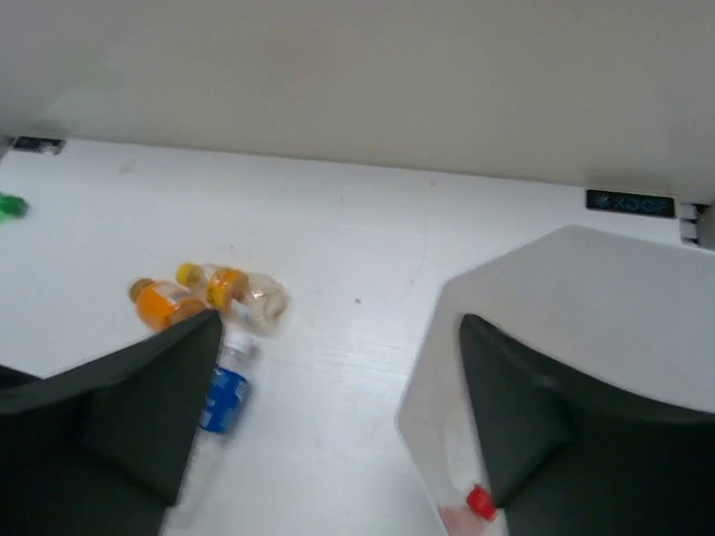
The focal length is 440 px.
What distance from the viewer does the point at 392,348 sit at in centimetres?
54.4

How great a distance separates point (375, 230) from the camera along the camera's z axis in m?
0.62

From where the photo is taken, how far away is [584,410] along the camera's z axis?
70 mm

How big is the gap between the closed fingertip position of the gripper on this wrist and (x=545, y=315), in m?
0.27

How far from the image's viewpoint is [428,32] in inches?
17.70

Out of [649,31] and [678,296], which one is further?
[649,31]

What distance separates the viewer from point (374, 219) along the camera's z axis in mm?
628

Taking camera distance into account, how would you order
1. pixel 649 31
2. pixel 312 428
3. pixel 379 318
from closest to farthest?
pixel 649 31
pixel 312 428
pixel 379 318

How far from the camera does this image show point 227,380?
19.79 inches

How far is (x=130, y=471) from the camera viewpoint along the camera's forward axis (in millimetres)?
90

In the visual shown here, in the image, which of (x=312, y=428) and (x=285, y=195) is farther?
(x=285, y=195)

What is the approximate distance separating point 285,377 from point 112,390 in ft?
1.57

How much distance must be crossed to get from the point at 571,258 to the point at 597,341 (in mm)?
115

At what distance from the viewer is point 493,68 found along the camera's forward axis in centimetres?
47.2

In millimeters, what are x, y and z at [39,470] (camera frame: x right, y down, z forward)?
(-47, 29, 64)

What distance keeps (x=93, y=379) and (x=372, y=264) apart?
20.45 inches

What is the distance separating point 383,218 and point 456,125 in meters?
0.16

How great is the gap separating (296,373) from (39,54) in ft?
1.89

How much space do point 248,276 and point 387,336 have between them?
20.0cm

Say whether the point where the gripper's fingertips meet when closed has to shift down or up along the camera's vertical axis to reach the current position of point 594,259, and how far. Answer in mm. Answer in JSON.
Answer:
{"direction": "up", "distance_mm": 27}

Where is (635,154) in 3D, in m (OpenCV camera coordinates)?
(0.344, -0.149, 0.536)

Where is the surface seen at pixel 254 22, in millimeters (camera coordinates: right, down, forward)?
(-116, -282, 485)

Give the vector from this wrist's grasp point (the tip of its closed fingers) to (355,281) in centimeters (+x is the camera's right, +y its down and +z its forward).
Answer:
(0.4, -0.7, 44.1)

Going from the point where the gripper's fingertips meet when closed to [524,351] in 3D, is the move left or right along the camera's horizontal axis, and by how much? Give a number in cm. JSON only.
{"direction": "right", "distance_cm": 4.8}

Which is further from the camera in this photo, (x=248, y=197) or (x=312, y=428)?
(x=248, y=197)

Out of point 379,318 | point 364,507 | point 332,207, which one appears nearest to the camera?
point 364,507

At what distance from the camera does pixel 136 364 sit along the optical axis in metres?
0.09
